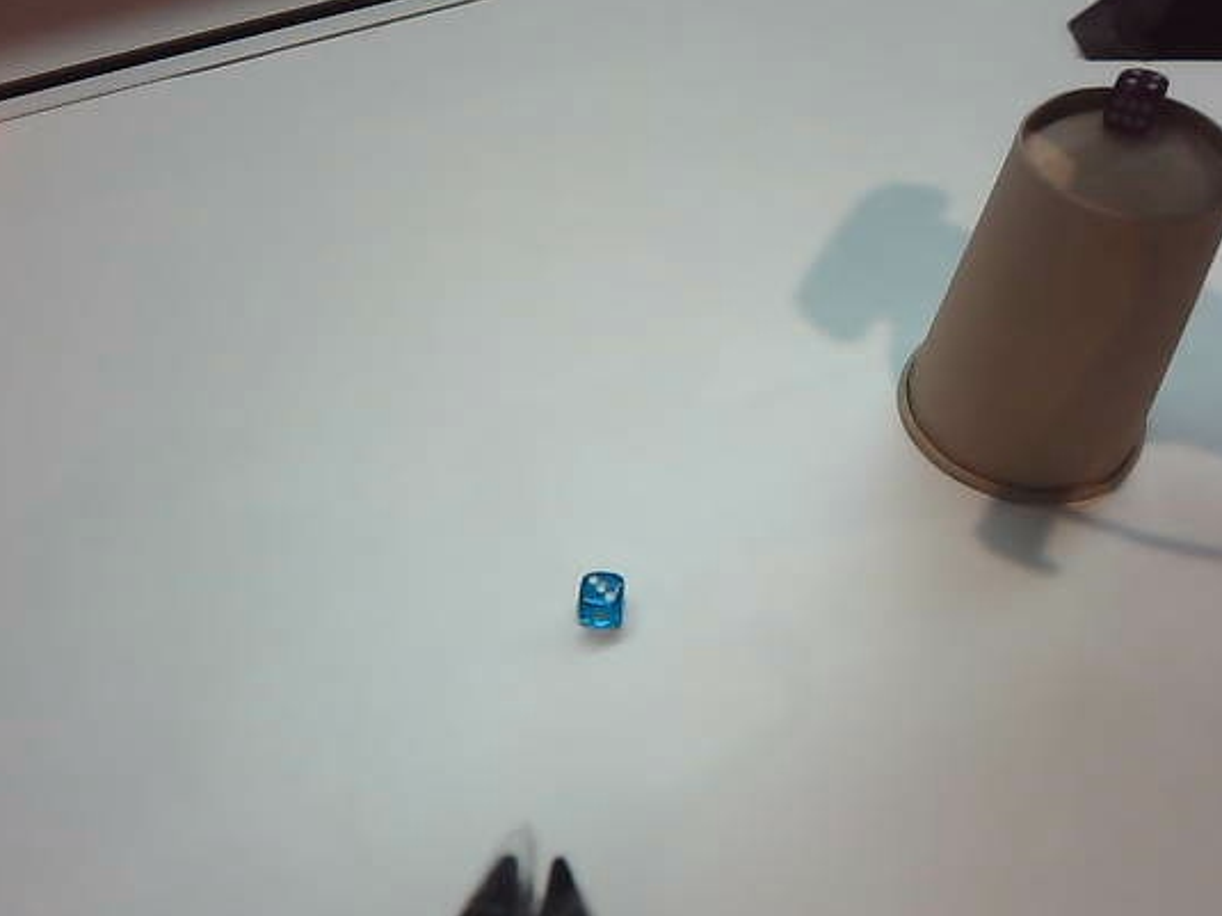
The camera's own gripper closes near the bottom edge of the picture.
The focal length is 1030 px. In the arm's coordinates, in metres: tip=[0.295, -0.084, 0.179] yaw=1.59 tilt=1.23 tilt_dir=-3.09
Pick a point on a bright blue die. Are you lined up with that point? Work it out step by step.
Bright blue die: at (601, 590)
Going straight down, the gripper lands: below the image
Error right in the image: about -0.010 m
Error up in the image: about 0.123 m
Image right, in the arm's axes = (cos(yaw), sin(yaw)) = (cos(1.59), sin(1.59)) = (-0.019, 1.000)
Image up, in the arm's axes = (-sin(yaw), cos(yaw)) = (-1.000, -0.019)
Move = error right * image right + error up * image up = -0.010 * (-0.019, 1.000) + 0.123 * (-1.000, -0.019) = (-0.123, -0.012) m
New position = tip + move = (0.295, -0.084) + (-0.123, -0.012) = (0.172, -0.096) m
Length of the move = sqrt((-0.123)^2 + (-0.012)^2) = 0.124 m
Lined up (within 0.02 m)? 0.124 >= 0.02, so no
